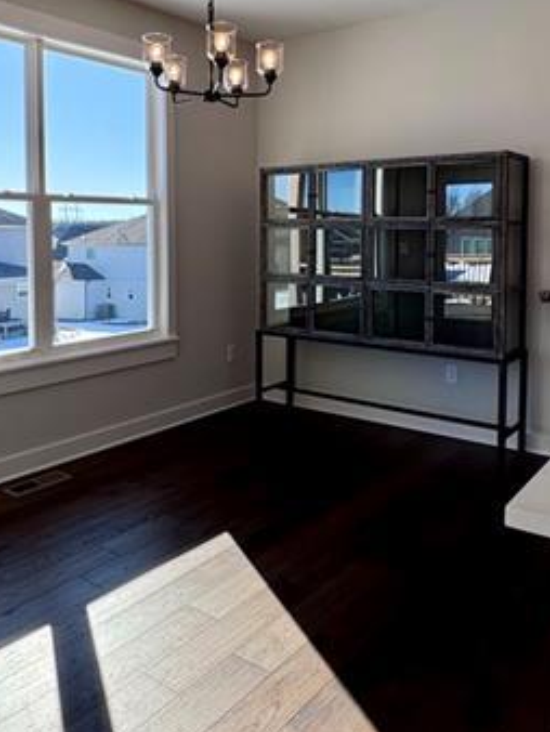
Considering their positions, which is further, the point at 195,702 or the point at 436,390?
the point at 436,390

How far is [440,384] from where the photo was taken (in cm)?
439

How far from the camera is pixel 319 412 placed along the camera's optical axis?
16.3ft

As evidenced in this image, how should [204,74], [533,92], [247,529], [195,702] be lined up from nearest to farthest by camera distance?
[195,702], [247,529], [533,92], [204,74]

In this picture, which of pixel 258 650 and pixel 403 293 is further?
pixel 403 293

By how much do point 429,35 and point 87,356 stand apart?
289 cm

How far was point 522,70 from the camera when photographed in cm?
378

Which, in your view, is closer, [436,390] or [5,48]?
[5,48]

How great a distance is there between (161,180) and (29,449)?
70.9 inches

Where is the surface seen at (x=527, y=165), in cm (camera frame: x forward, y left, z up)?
(383, -145, 119)

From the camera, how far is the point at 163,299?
4.37 metres

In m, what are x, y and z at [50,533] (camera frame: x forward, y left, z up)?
(3.02, 0.96, -0.68)

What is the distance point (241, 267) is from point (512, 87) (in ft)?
7.16

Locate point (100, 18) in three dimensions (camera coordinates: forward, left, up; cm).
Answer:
(363, 102, 204)

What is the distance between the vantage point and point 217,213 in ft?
15.2

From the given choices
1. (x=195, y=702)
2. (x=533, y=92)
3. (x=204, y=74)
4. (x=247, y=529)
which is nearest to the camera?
(x=195, y=702)

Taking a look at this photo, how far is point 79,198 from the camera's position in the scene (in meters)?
3.73

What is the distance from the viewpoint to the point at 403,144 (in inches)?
168

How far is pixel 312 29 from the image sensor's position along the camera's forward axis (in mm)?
4408

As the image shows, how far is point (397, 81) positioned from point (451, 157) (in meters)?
0.92

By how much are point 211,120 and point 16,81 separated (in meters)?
1.47

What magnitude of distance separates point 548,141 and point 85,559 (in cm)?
323

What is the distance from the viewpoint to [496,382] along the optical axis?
4.10 metres
